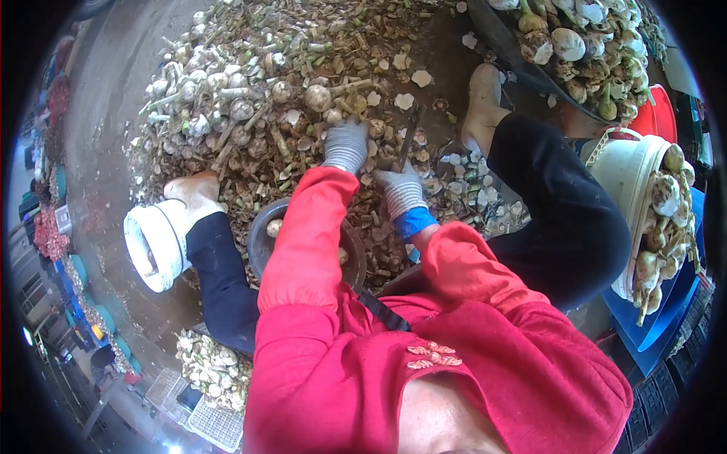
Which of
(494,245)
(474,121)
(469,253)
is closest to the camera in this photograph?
(469,253)

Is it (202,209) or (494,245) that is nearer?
(494,245)

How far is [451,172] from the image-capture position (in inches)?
22.10

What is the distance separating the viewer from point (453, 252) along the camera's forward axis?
324 millimetres

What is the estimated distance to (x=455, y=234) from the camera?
12.96 inches

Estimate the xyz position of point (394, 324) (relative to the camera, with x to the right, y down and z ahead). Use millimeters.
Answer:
(40, 141, 306)

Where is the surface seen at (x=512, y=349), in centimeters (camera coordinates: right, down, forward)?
(12.1, 10.4, 14.4)

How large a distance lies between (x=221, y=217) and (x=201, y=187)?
124mm

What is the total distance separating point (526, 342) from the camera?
0.139 metres

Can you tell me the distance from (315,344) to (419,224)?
0.783 feet

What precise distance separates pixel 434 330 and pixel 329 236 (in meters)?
0.185

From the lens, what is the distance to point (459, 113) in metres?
0.507

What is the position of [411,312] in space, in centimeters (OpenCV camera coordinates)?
(6.8, 13.1, 32.7)

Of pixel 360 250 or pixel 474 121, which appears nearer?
pixel 474 121

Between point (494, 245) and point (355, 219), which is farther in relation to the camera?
point (355, 219)

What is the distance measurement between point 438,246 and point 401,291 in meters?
0.190

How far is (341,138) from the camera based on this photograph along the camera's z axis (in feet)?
1.383

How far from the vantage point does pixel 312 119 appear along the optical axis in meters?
0.526

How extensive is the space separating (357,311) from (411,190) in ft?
0.707

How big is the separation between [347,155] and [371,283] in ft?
1.325

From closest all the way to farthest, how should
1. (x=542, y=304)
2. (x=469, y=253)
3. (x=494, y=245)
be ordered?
(x=542, y=304)
(x=469, y=253)
(x=494, y=245)

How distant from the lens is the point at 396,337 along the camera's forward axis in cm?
24.5

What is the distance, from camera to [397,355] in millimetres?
213
